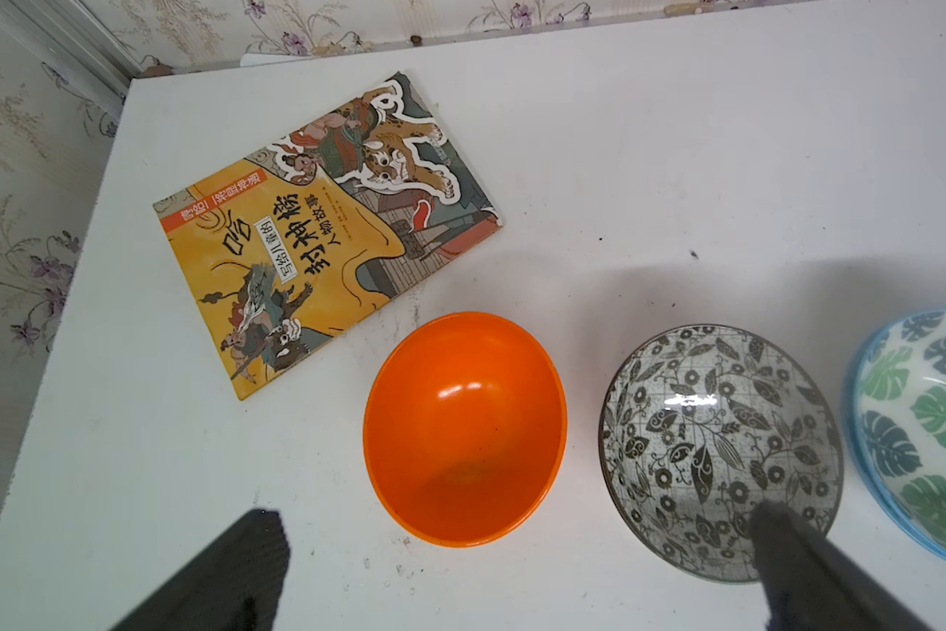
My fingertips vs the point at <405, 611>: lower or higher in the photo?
higher

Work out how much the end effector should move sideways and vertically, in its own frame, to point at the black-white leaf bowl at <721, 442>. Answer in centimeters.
12.2 right; 13.9 down

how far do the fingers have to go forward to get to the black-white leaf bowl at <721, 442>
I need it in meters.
0.150

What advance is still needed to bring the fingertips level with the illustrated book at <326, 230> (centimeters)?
29.6

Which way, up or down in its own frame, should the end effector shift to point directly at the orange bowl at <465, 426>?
down

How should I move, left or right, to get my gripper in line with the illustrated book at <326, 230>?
left

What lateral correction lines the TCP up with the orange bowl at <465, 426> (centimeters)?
3.3 left

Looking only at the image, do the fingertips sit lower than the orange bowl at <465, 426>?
yes

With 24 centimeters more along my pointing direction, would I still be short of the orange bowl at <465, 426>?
no

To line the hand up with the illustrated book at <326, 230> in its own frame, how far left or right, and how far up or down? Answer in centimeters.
15.4 left; 7.4 down

